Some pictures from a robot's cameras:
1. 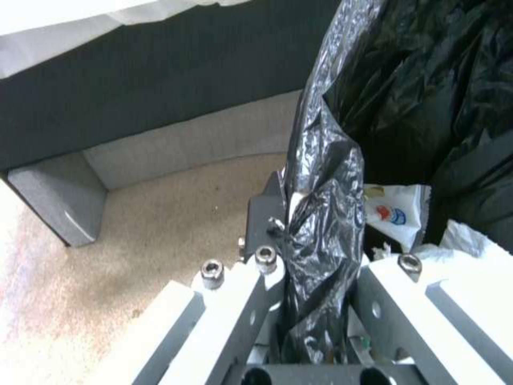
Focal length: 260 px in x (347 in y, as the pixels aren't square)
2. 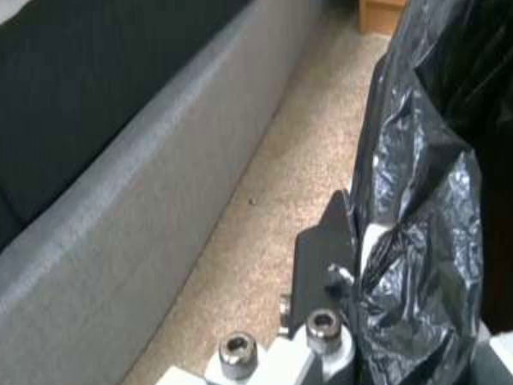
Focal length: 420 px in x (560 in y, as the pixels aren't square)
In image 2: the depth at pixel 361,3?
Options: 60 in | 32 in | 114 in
32 in
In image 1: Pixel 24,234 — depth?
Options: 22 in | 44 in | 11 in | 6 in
22 in
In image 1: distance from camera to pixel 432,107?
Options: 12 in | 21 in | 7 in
7 in
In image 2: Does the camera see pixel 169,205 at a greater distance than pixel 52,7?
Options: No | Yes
Yes
